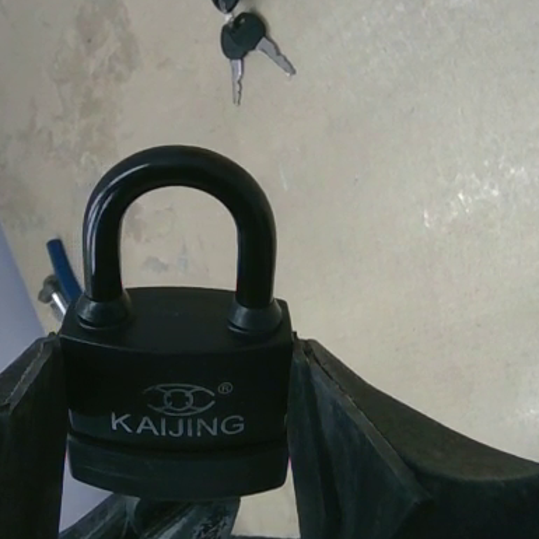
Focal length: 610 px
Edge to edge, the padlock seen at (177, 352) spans 53 mm.
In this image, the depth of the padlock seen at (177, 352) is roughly 134 mm.
